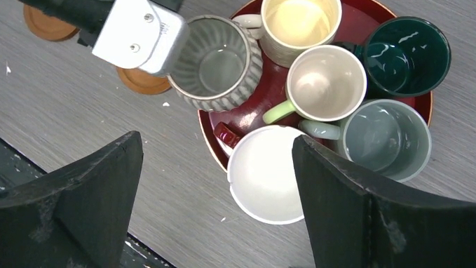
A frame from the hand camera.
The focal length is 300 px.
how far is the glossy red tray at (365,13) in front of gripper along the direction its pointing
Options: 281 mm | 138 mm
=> 281 mm
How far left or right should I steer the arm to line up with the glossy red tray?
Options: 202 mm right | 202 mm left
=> 202 mm right
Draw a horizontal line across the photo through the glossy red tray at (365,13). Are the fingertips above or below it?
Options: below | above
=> below
